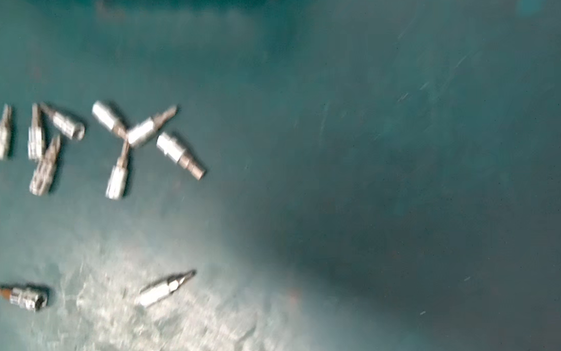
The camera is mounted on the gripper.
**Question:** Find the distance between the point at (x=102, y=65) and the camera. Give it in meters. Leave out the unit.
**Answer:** 0.220

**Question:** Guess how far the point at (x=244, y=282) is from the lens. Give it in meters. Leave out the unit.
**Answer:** 0.207

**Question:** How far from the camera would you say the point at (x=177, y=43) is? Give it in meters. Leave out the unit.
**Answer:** 0.225

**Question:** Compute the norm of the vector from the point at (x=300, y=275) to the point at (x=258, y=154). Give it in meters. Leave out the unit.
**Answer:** 0.073

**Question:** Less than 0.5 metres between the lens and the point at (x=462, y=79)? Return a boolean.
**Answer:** true

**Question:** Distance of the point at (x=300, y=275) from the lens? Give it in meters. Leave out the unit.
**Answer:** 0.209

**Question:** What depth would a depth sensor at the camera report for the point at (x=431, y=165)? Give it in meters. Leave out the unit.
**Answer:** 0.221

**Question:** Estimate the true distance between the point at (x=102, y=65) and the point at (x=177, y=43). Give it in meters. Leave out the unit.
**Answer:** 0.054

